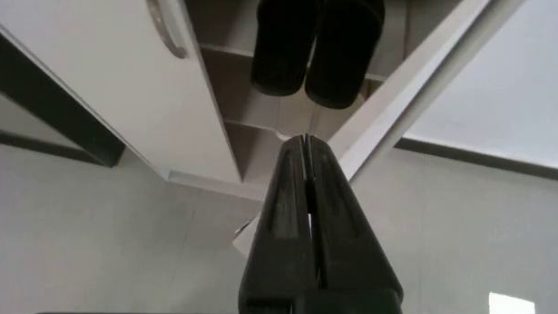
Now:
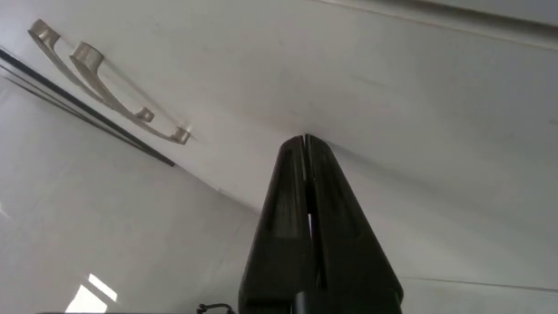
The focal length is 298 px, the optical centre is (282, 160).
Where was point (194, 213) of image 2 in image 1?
[147, 207]
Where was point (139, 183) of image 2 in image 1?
[76, 193]
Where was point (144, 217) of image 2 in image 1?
[91, 223]
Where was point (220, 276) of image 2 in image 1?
[187, 255]
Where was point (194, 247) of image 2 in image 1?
[154, 237]
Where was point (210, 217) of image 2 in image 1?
[165, 206]
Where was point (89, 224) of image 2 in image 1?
[21, 248]
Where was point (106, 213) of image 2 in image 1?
[42, 231]
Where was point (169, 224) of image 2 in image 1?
[121, 223]
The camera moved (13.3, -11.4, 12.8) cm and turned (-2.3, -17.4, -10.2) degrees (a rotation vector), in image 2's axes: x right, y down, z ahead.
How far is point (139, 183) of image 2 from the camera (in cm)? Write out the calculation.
Match in image 1: (76, 193)
Lens distortion: small
With the camera's turn undone = (76, 193) rotated by (2.3, 17.4, 10.2) degrees = (188, 153)
Parallax in x = 188 − 139 = 49 px
Pixels from centre = 188 − 282 = -94 px
Depth = (focal length × move right − pixels from centre × move ahead) ÷ parallax = (298 × 13.3 − (-94) × 12.8) ÷ 49 = (3963.4 − (-1203.2)) ÷ 49 = 5166.6 ÷ 49 = 105.4 cm
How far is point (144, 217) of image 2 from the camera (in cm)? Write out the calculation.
Match in image 1: (91, 223)
Lens distortion: small
With the camera's turn undone = (91, 223) rotated by (2.3, 17.4, 10.2) degrees = (195, 181)
Parallax in x = 195 − 144 = 51 px
Pixels from centre = 195 − 282 = -87 px
Depth = (focal length × move right − pixels from centre × move ahead) ÷ parallax = (298 × 13.3 − (-87) × 12.8) ÷ 51 = (3963.4 − (-1113.6)) ÷ 51 = 5077 ÷ 51 = 99.5 cm
